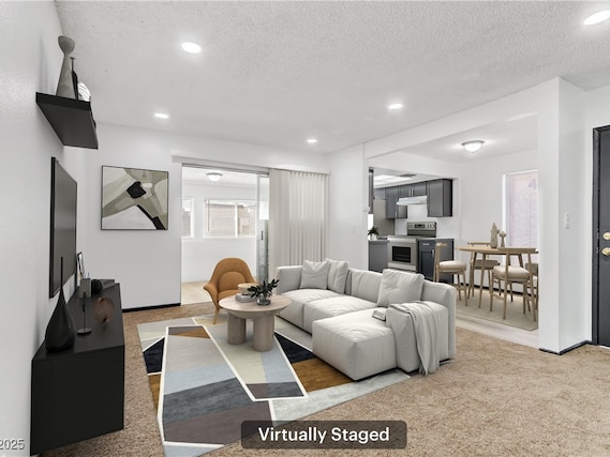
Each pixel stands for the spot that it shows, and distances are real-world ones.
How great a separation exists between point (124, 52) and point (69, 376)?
2.47m

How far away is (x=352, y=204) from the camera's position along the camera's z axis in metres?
5.86

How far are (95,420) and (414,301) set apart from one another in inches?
103

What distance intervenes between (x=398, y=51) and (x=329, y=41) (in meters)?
0.59

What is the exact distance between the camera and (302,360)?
116 inches

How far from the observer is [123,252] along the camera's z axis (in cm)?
463

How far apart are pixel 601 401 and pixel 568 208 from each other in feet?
5.93

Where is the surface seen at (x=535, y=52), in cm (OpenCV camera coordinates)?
(190, -145, 268)

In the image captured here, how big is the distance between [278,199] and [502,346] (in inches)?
156

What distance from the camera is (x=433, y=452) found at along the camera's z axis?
1745 millimetres

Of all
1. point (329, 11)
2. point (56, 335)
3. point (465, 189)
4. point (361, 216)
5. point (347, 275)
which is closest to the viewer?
point (56, 335)

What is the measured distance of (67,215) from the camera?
96.5 inches

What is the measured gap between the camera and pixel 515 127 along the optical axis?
4.36 m

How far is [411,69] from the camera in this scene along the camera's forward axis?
296 centimetres

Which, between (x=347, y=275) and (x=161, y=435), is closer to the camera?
(x=161, y=435)

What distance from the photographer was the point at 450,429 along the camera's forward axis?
76.1 inches

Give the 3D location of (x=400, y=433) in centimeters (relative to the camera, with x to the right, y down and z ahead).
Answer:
(56, 120, 190)

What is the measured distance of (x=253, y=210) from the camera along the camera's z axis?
819 cm

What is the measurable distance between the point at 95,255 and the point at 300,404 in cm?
369

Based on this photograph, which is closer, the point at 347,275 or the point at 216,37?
the point at 216,37

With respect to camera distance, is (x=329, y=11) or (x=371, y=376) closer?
(x=329, y=11)

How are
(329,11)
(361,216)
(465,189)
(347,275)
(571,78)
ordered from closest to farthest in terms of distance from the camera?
(329,11) → (571,78) → (347,275) → (361,216) → (465,189)

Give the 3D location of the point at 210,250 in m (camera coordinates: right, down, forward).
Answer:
(-2.18, 0.52, 7.58)
